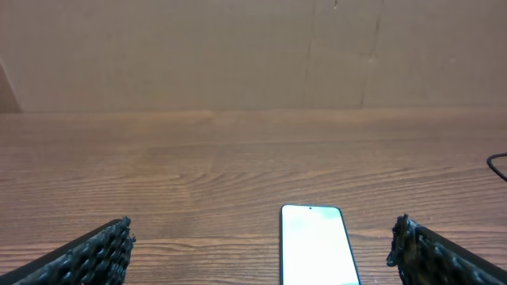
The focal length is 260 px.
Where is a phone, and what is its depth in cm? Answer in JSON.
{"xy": [318, 262], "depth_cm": 26.4}
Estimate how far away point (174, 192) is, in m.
0.37
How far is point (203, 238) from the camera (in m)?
0.30
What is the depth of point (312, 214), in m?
0.32
